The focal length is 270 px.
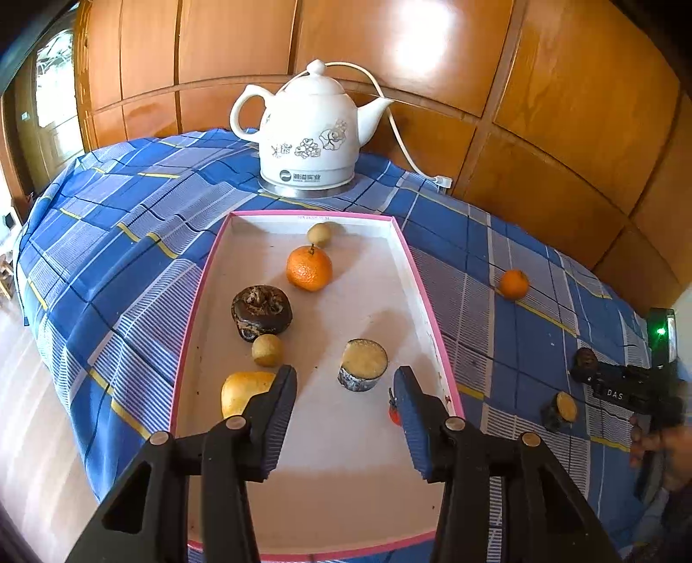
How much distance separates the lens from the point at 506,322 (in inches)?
10.48

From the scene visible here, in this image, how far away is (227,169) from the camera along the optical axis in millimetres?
379

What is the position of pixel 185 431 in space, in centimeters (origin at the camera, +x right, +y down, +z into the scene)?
(-10.5, 8.5, 13.8)

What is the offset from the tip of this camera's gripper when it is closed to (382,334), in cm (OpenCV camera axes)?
(3.2, -0.8, 9.4)

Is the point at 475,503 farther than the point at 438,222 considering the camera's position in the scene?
No

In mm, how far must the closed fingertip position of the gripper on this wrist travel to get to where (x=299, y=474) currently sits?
83

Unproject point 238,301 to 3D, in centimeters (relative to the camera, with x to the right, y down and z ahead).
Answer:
(-8.1, -0.1, 19.4)

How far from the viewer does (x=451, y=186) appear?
1.487ft

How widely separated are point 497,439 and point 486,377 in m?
0.169

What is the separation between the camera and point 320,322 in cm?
22.2

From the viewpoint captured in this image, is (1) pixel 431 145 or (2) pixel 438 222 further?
(1) pixel 431 145

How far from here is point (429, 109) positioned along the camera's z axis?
1.198 ft

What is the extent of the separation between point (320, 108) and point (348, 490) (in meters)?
0.388

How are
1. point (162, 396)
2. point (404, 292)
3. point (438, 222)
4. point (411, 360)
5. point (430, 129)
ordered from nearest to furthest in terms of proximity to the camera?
point (162, 396)
point (411, 360)
point (404, 292)
point (438, 222)
point (430, 129)

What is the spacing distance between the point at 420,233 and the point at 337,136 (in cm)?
16.8

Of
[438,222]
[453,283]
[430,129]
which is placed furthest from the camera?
[430,129]

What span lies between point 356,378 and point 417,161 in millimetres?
443

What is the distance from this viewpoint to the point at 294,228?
0.944ft

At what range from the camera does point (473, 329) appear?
0.821ft

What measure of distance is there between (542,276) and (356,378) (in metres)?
0.368

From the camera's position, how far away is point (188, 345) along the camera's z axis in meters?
0.165

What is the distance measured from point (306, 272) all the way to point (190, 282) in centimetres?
11.5

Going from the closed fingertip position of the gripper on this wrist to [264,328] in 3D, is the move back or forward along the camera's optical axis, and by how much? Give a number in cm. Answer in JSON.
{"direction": "forward", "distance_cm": 5.9}

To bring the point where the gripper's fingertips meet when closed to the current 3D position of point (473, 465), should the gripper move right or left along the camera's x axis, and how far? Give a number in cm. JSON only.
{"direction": "right", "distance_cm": 3.5}

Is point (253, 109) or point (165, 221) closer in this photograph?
point (165, 221)

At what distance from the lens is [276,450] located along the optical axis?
77 millimetres

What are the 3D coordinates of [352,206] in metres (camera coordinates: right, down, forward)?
(0.011, -0.132, 0.352)
